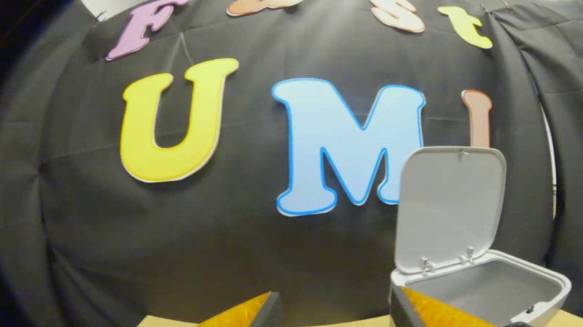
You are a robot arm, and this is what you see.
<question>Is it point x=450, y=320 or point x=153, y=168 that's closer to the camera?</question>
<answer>Point x=450, y=320.</answer>
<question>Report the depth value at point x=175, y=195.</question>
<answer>51.3 cm.</answer>
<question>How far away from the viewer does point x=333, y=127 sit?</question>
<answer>53.6 cm.</answer>
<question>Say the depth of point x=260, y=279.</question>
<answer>49.3 cm.</answer>
